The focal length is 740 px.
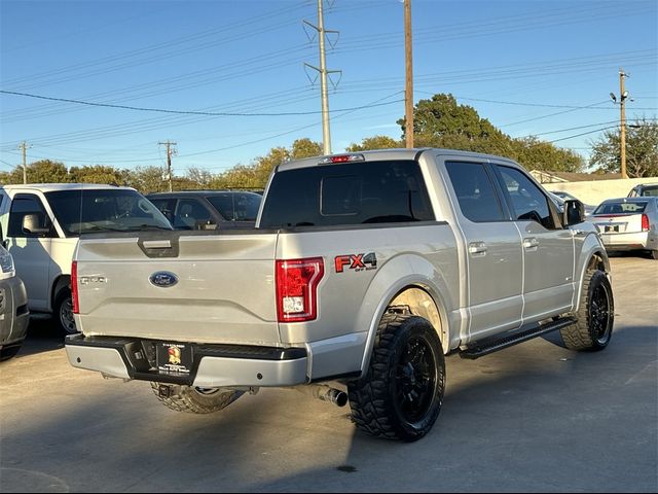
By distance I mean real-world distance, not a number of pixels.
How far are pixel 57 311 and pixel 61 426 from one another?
3.89m

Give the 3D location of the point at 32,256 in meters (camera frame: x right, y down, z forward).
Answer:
(-3.84, 0.13, 9.53)

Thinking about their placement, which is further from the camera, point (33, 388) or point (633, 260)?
point (633, 260)

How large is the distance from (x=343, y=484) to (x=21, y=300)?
4564 mm

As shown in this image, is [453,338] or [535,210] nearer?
[453,338]

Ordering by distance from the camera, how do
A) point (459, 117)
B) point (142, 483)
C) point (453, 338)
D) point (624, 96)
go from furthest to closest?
point (459, 117) → point (624, 96) → point (453, 338) → point (142, 483)

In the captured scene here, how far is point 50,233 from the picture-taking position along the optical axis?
9430 millimetres

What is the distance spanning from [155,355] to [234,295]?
802 mm

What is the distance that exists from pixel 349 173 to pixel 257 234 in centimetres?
202

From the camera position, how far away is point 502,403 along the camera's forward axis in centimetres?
591

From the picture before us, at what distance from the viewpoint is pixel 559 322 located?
7102mm

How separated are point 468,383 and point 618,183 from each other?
41.6 meters

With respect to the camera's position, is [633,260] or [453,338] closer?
[453,338]

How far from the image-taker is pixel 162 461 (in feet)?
15.7

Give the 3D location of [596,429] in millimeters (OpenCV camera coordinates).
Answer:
(1880, 1281, 5168)

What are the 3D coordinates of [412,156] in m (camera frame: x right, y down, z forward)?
(0.67, -0.72, 5.89)

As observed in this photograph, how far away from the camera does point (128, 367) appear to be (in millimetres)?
4812

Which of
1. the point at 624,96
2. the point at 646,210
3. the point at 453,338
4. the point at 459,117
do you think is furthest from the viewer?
the point at 459,117

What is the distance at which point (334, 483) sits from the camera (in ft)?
14.1

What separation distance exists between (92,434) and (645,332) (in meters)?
6.44

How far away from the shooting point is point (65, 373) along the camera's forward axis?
7.58 metres

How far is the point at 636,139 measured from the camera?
64.4 m

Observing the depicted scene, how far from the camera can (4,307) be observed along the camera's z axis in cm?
720
